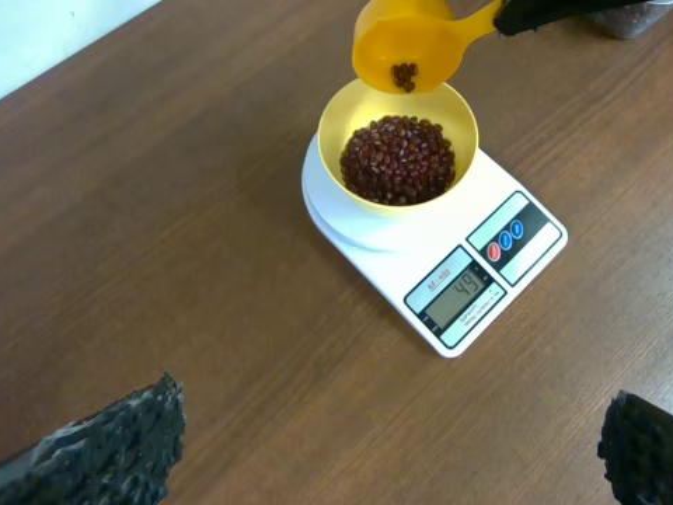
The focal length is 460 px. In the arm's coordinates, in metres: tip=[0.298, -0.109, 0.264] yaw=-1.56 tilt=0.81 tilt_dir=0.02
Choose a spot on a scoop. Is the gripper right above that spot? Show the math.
Scoop: pixel (410, 32)
Where the gripper would land: (403, 420)
Error right in the image: about 0.003 m
Error up in the image: about 0.201 m
Image right, in the arm's axes = (cos(yaw), sin(yaw)) = (cos(-1.56), sin(-1.56)) = (0.011, -1.000)
Image up, in the arm's axes = (-sin(yaw), cos(yaw)) = (1.000, 0.011)
Move = error right * image right + error up * image up = 0.003 * (0.011, -1.000) + 0.201 * (1.000, 0.011) = (0.201, -0.001) m
Target = tip + move = (0.298, -0.109) + (0.201, -0.001) = (0.499, -0.110) m
Distance to move = sqrt(0.201^2 + (-0.001)^2) = 0.201 m
Lined up (within 0.02 m)? 0.201 >= 0.02, so no
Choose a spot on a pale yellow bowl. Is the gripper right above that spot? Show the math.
Pale yellow bowl: pixel (361, 104)
Where the gripper would land: (403, 420)
Error right in the image: about -0.035 m
Error up in the image: about 0.242 m
Image right, in the arm's axes = (cos(yaw), sin(yaw)) = (cos(-1.56), sin(-1.56)) = (0.011, -1.000)
Image up, in the arm's axes = (-sin(yaw), cos(yaw)) = (1.000, 0.011)
Move = error right * image right + error up * image up = -0.035 * (0.011, -1.000) + 0.242 * (1.000, 0.011) = (0.242, 0.038) m
Target = tip + move = (0.298, -0.109) + (0.242, 0.038) = (0.540, -0.071) m
Distance to move = sqrt(0.242^2 + 0.038^2) = 0.245 m
Lined up (within 0.02 m)? 0.245 >= 0.02, so no
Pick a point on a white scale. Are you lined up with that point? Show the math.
White scale: pixel (453, 258)
Where the gripper would land: (403, 420)
Error right in the image: about 0.040 m
Error up in the image: about 0.125 m
Image right, in the arm's axes = (cos(yaw), sin(yaw)) = (cos(-1.56), sin(-1.56)) = (0.011, -1.000)
Image up, in the arm's axes = (-sin(yaw), cos(yaw)) = (1.000, 0.011)
Move = error right * image right + error up * image up = 0.040 * (0.011, -1.000) + 0.125 * (1.000, 0.011) = (0.125, -0.039) m
Target = tip + move = (0.298, -0.109) + (0.125, -0.039) = (0.423, -0.148) m
Distance to move = sqrt(0.125^2 + (-0.039)^2) = 0.131 m
Lined up (within 0.02 m)? 0.131 >= 0.02, so no
